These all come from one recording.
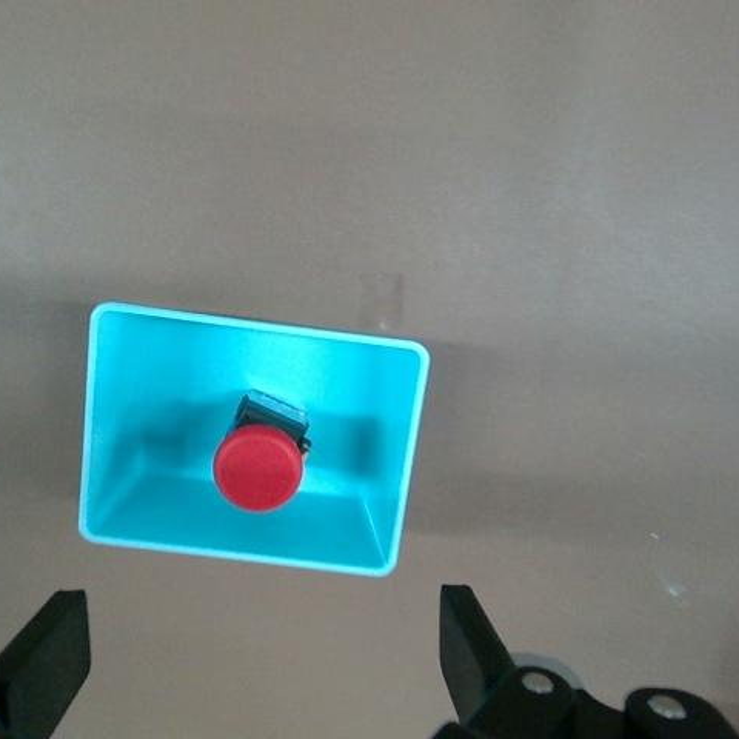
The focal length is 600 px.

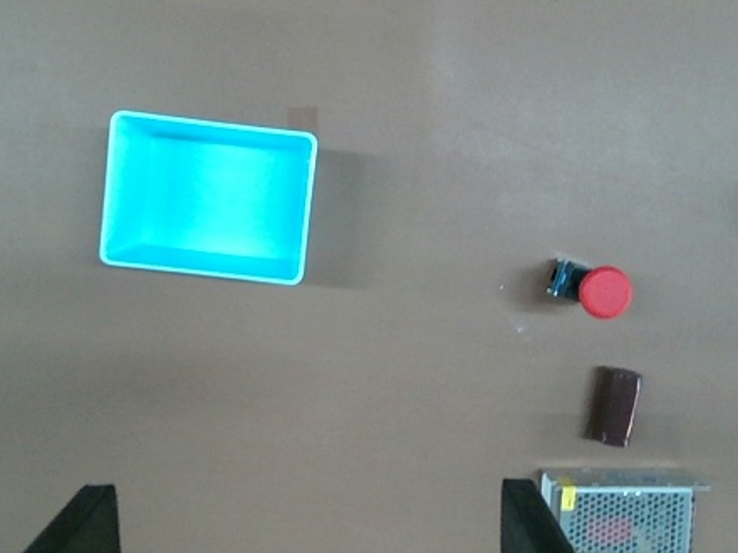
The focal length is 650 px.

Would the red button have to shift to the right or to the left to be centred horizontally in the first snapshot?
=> right
